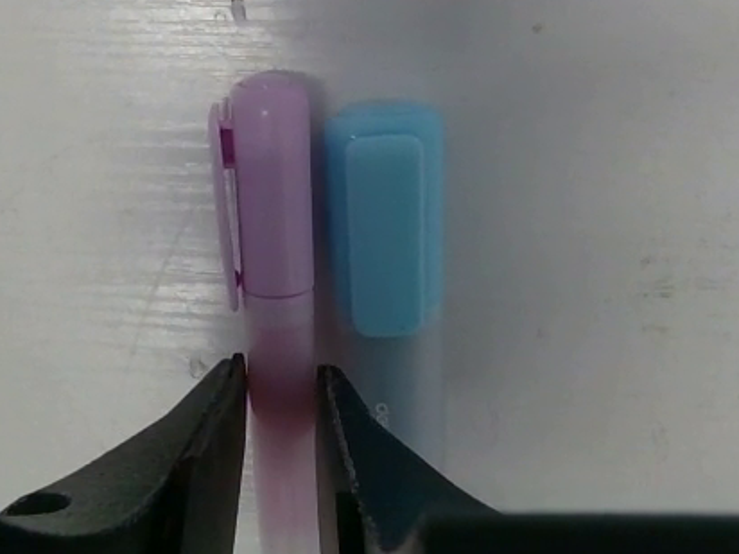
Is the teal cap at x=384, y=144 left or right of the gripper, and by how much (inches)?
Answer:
0.8 in to the right.
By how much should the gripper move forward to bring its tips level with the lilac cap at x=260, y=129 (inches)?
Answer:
0.9 in.
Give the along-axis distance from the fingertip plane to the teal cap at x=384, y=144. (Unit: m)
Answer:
0.025 m.
